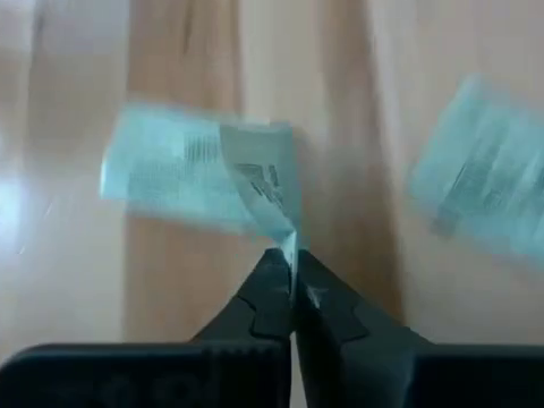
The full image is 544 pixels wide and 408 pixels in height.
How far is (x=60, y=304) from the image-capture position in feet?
0.392

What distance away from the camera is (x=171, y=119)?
4.87 inches

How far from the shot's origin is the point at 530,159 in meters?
0.100

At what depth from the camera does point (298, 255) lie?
102mm

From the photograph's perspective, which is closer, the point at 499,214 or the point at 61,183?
the point at 499,214

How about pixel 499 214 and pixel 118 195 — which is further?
pixel 118 195

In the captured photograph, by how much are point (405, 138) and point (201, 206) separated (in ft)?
0.212

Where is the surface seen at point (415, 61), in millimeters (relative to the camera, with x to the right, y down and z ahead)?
(44, -43, 114)

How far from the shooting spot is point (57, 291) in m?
0.121

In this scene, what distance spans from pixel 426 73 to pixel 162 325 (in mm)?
112

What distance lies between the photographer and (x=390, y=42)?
0.381 feet

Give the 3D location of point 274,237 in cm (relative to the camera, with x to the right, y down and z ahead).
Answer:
(0.1, 1.0, 10.9)

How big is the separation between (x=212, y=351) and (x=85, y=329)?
0.102 m

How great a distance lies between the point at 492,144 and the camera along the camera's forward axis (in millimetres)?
103

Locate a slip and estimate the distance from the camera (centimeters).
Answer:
(258, 183), 11.2 centimeters

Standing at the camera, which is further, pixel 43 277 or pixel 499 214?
pixel 43 277

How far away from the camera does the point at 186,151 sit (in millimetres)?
119

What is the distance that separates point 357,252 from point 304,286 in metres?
0.030
